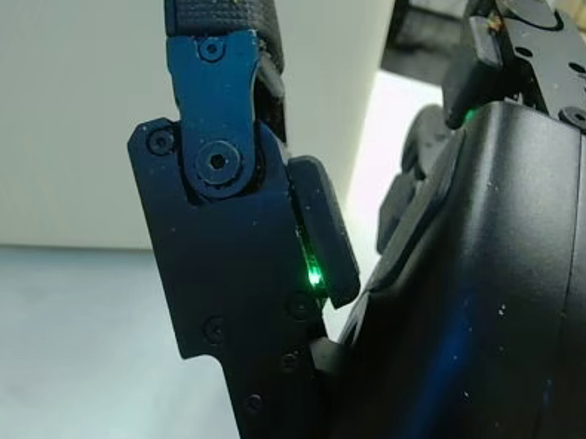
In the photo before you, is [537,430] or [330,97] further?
[330,97]

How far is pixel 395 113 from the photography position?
1.475 ft

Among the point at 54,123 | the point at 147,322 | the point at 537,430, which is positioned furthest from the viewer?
the point at 147,322

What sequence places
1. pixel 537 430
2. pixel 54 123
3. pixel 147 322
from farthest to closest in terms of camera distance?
pixel 147 322
pixel 54 123
pixel 537 430

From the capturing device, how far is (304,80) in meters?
0.198

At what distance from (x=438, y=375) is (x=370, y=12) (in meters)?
0.166

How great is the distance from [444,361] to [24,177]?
0.719 feet

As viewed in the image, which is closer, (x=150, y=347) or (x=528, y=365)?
(x=528, y=365)

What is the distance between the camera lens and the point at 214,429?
0.194 meters

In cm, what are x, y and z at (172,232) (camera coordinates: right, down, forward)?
(-1.8, 0.2, 6.9)

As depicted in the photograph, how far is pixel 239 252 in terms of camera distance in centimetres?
6.7

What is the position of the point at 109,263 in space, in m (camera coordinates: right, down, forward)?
(-0.098, 0.023, 0.256)

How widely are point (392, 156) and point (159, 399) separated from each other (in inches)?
10.12

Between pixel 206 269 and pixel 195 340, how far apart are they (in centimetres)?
1.1

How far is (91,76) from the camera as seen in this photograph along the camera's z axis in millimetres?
189

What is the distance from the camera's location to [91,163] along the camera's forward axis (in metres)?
0.216

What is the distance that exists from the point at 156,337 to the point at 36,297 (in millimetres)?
63

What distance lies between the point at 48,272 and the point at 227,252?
8.44 inches

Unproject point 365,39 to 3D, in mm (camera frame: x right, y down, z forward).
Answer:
(31, -77, 186)

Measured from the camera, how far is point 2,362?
0.207 metres

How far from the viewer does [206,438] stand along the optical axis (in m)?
0.191

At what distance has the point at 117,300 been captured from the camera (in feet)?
0.781

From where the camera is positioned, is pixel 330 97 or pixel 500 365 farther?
pixel 330 97
